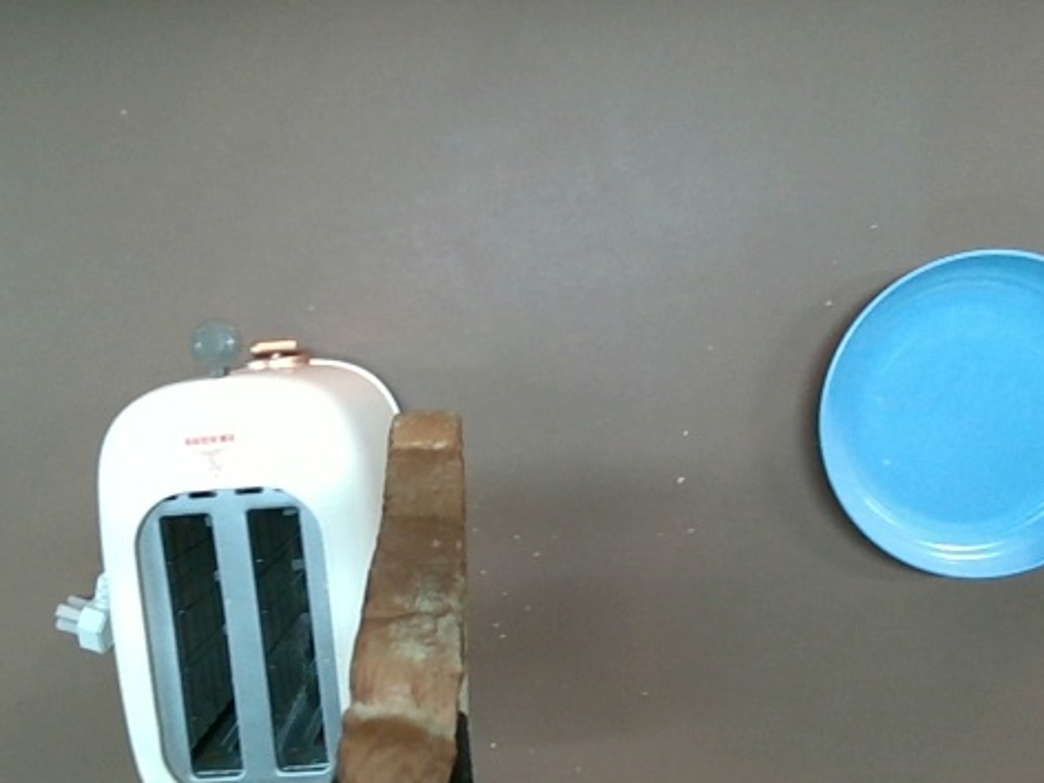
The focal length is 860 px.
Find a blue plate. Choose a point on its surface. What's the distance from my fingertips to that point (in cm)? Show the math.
Where the fingertips would meet: pixel (409, 760), depth ≈ 16.4 cm
Blue plate: pixel (989, 388), depth ≈ 52.4 cm
Forward = object depth - fingertip depth = 52.4 - 16.4 = 36.0 cm
Right of the fingertips ≈ 33.5 cm
Down from the fingertips ≈ -9.2 cm
Distance = sqrt(forward^2 + right^2 + down^2) = sqrt(36.0^2 + 33.5^2 + (-9.2)^2) = 50.0 cm
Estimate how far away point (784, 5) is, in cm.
51.3
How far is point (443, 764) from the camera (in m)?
0.13
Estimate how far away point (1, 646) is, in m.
0.57
